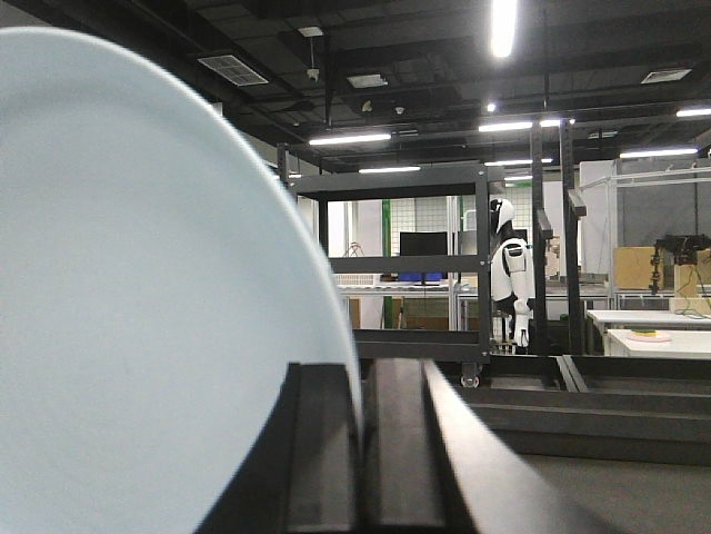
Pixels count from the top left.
Find the distance between the white plate at [134, 313] and the camera.
[A] 26 centimeters
[B] 9 centimeters
[C] 15 centimeters
C
Say the depth of the point at [282, 421].
[A] 26 centimeters
[B] 9 centimeters
[C] 18 centimeters
[D] 13 centimeters
B
What's the length of the vector from the point at [282, 421] to the white plate at [134, 313]?
[A] 2 centimeters
[B] 4 centimeters
[C] 8 centimeters
C
Estimate the camera's range to the point at [44, 422].
[A] 4 centimeters
[B] 2 centimeters
[C] 8 centimeters
[D] 16 centimeters
D
